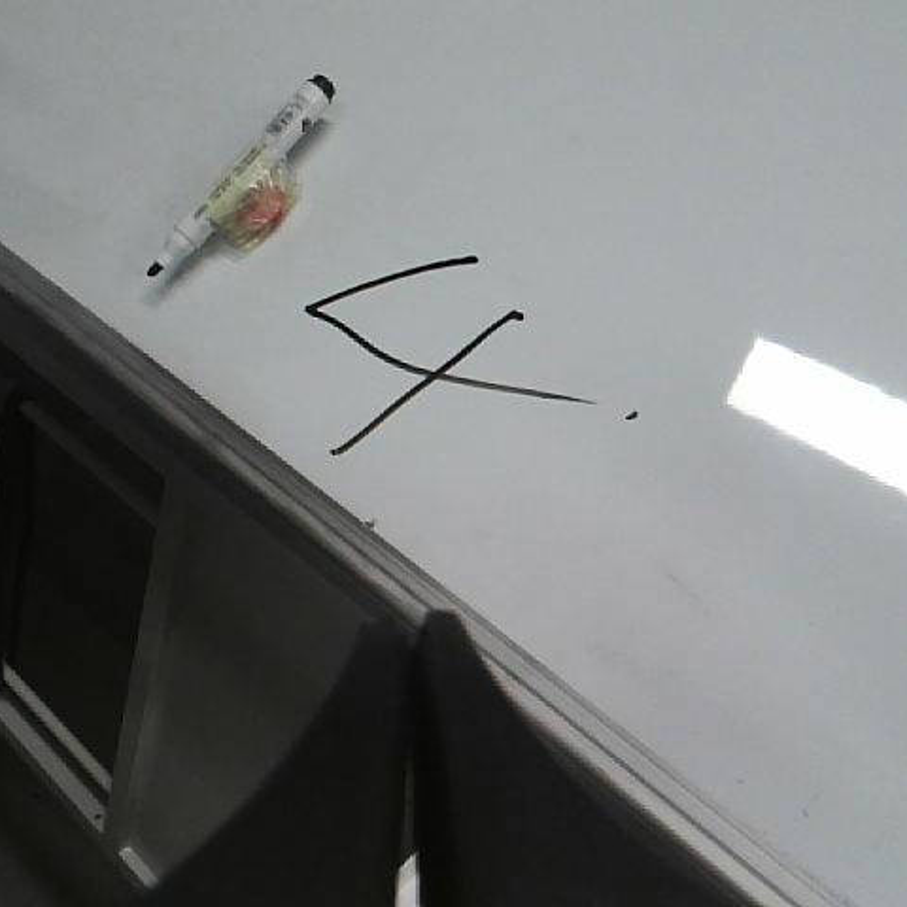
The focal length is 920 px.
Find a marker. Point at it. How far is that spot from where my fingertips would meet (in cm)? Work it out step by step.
Where the fingertips would meet: at (429, 685), depth ≈ 11.7 cm
Marker: at (257, 169), depth ≈ 44.9 cm
Ahead = object depth - fingertip depth = 44.9 - 11.7 = 33.2 cm
Right of the fingertips ≈ -8.1 cm
Down from the fingertips ≈ -16.0 cm
Straight-line distance = √(ahead² + right² + down²) = √(33.2² + (-8.1)² + (-16.0)²) = 37.7 cm
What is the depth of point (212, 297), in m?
0.45
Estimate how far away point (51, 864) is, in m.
1.04
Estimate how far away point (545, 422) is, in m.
0.39
